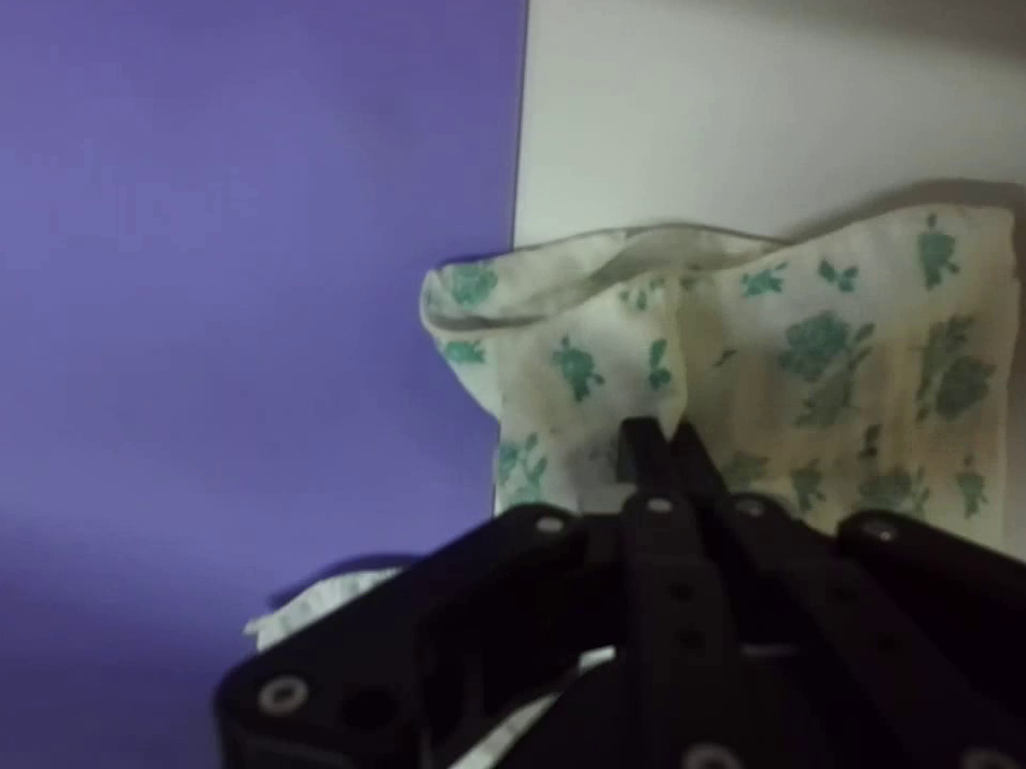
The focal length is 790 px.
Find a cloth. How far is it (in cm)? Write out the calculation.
Pixel: (839, 365)
Edge pixels: (434, 338), (1006, 378)
Apparent span = √((1006 − 434)² + (378 − 338)²) = 573 px
Physical span ≈ 13.9 cm
Distance = focal length × physical span / apparent span = 790 × 13.9 / 573 = 19.2 cm
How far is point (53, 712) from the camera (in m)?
0.24
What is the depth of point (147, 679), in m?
0.24
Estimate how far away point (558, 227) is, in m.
0.20
